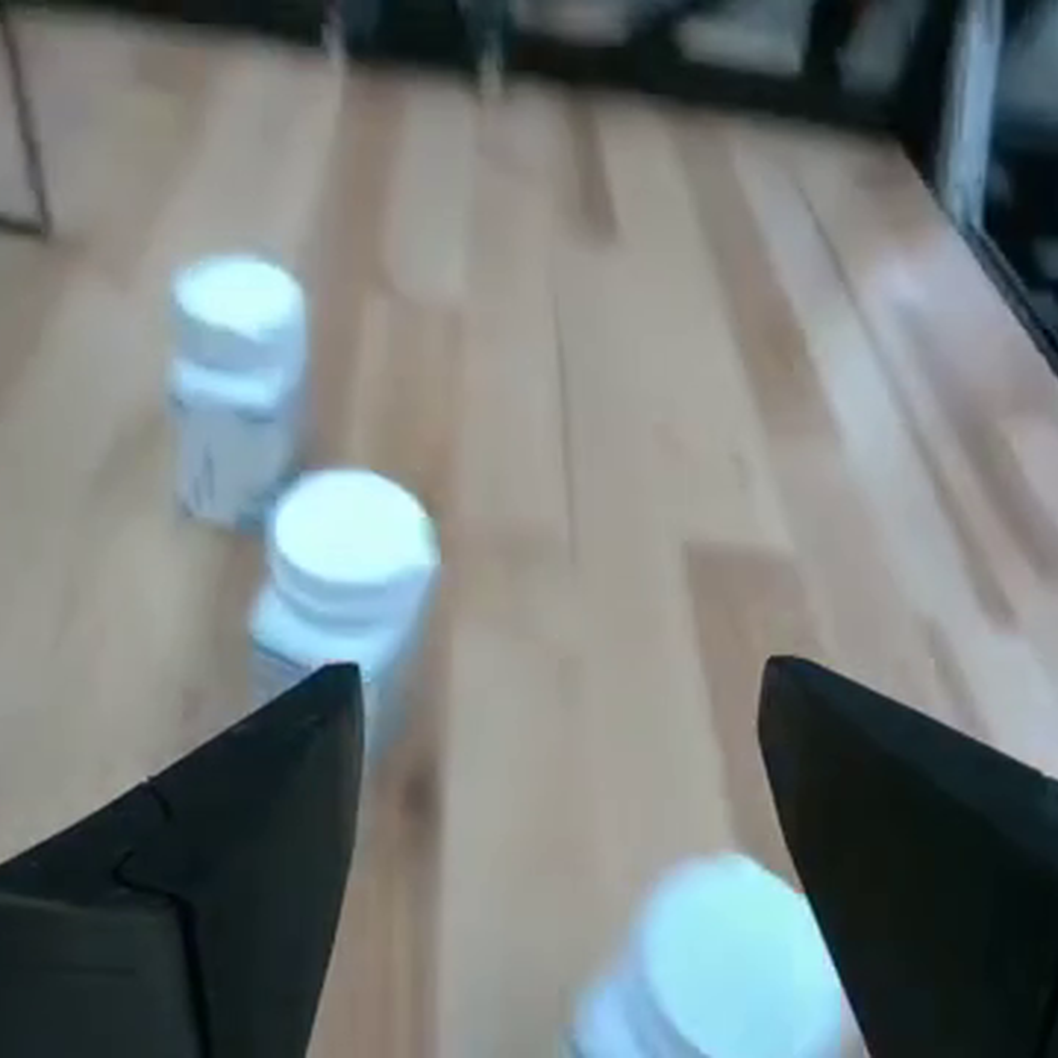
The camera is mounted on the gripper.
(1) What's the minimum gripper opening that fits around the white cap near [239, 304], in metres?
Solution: 0.039 metres or so.
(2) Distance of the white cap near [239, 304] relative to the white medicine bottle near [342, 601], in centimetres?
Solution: Straight line: 11.6 centimetres.
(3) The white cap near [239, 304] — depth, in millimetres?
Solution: 291 millimetres, roughly.
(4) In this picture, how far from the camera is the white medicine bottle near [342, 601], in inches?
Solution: Roughly 8.9 inches from the viewpoint.
